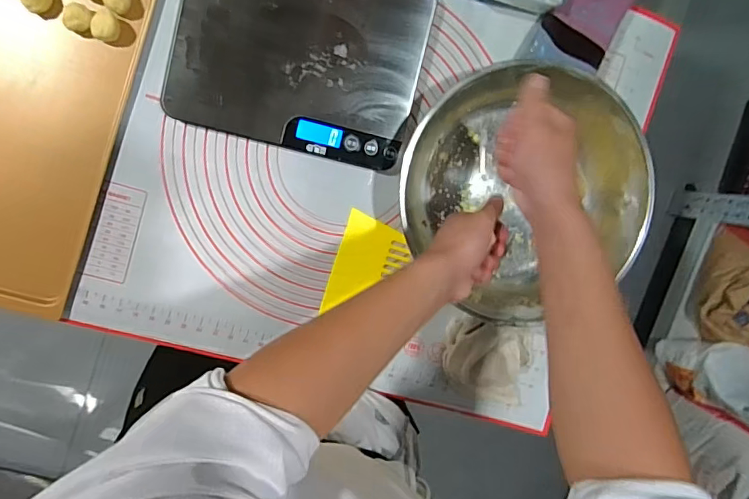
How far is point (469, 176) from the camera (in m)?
0.558
